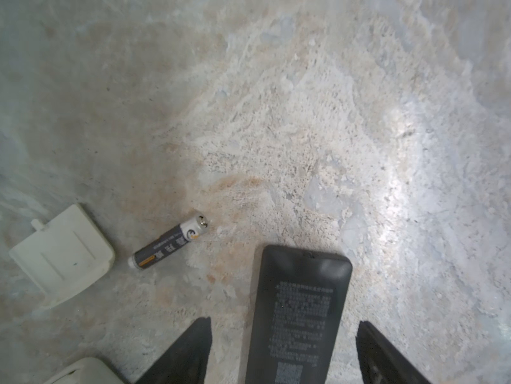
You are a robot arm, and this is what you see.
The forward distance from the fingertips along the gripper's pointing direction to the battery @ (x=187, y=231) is 0.024 m.
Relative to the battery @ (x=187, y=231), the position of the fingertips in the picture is lower.
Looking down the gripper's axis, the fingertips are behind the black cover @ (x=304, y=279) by 0.016 m.
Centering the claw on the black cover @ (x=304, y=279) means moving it 0.011 m right and 0.011 m up.
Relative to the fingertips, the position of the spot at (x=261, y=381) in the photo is lower.
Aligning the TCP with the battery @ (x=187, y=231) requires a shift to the left.
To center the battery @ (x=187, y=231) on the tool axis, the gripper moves 0.045 m left and 0.032 m up.
